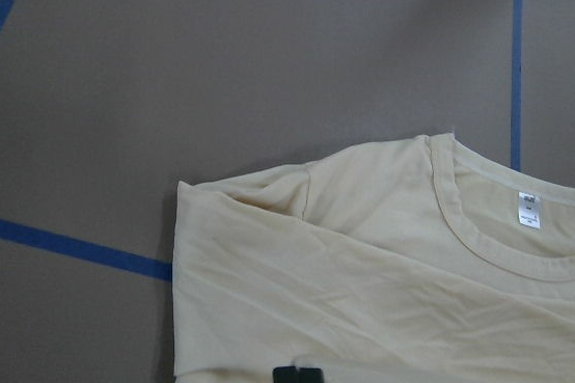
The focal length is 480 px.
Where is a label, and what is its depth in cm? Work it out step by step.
Position in the image: (529, 203)
Edge pixels: (529, 194), (529, 226)
Span in the image = 226 - 194 = 32 px
Real span ~ 2.6 cm
Depth = focal length * real span / span in the image = 480 * 2.6 / 32 = 39.0 cm
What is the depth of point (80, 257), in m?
0.277
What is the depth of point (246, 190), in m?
0.318
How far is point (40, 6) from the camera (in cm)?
31.7
